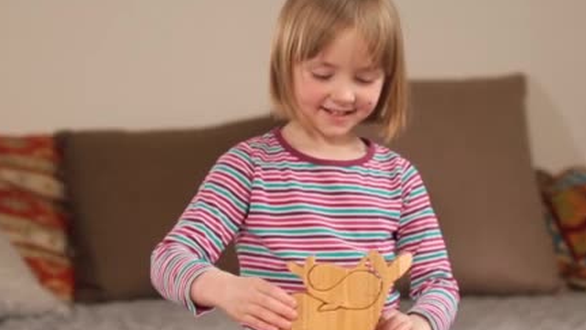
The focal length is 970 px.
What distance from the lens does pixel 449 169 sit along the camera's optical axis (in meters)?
2.10

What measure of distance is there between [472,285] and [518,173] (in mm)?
289

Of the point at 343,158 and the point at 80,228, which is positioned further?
the point at 80,228

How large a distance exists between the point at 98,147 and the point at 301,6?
1068 mm

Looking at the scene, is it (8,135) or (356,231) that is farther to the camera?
(8,135)

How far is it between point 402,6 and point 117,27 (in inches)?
27.6

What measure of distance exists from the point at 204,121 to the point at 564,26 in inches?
36.4

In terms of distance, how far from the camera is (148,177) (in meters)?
2.06

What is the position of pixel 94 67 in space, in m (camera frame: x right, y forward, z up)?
(-0.48, 2.36, 0.24)

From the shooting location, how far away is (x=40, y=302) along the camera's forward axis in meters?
1.79

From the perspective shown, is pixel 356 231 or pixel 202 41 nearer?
pixel 356 231

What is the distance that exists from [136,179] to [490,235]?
76 cm

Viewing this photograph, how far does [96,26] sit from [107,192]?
1.64 feet

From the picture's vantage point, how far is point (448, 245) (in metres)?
2.03

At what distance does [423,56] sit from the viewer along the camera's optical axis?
241cm

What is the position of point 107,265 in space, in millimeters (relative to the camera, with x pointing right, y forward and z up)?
(-384, 2006, -208)

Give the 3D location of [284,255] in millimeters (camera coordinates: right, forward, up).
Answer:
(-11, 1156, -108)

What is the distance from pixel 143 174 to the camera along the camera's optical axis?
81.1 inches

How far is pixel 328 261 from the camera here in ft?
3.74

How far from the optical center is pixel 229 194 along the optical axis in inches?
45.9

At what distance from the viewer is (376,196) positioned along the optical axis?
1.19m
